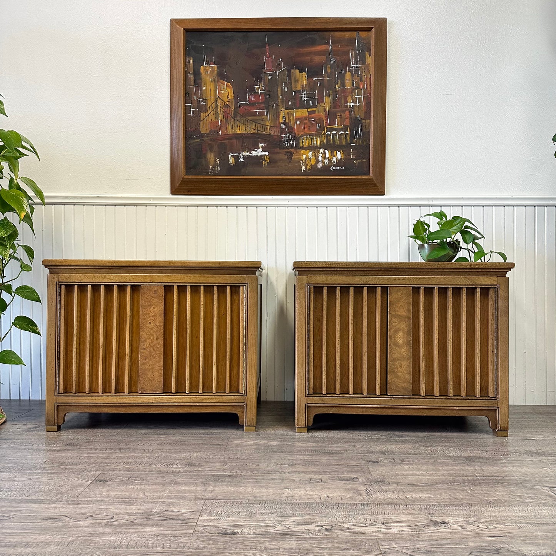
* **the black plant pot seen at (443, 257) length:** 0.13 m.
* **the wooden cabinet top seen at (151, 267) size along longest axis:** 0.68 m.
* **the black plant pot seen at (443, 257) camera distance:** 1.91 m.
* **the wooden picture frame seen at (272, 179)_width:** 0.80 m.
